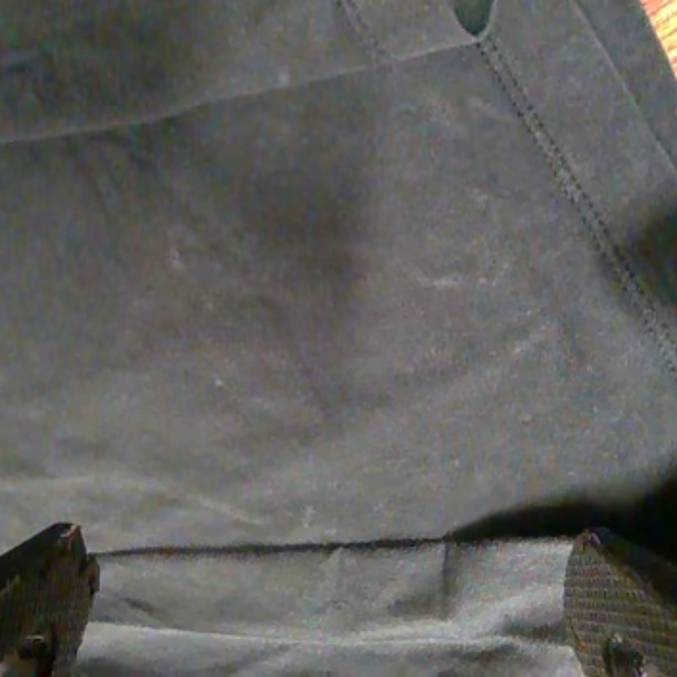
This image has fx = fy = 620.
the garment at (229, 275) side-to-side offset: Left 3.4 centimeters
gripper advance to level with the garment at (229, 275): 12.7 centimeters
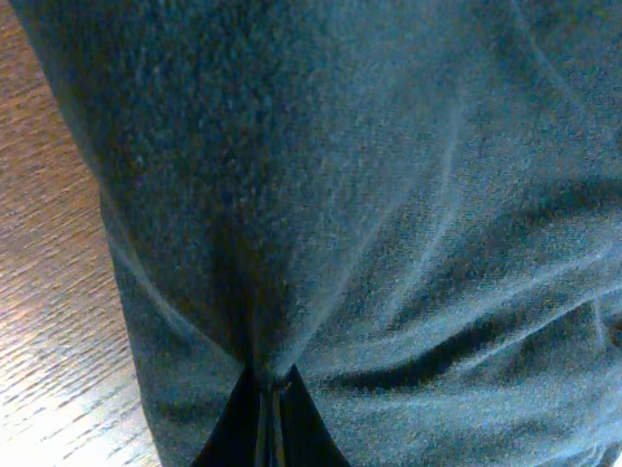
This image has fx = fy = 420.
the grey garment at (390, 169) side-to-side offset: Right 3.6 centimeters
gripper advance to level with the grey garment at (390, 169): 5.3 centimeters
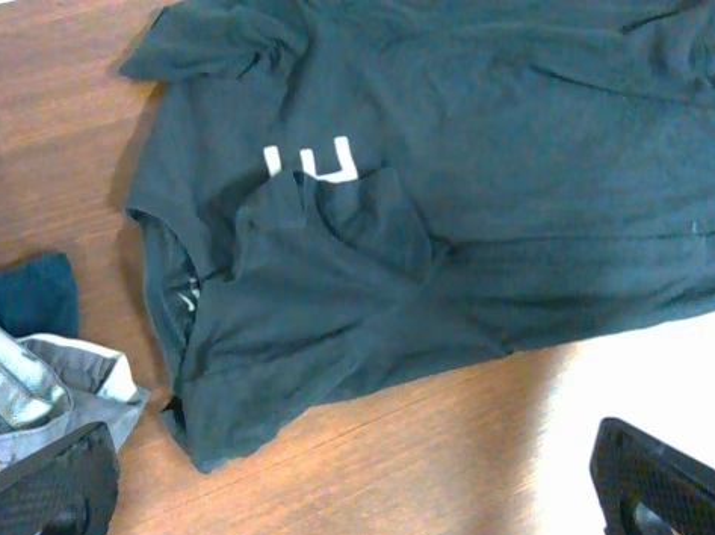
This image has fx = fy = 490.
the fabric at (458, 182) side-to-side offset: Right 9.5 centimeters
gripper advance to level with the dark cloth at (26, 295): 26.5 centimeters
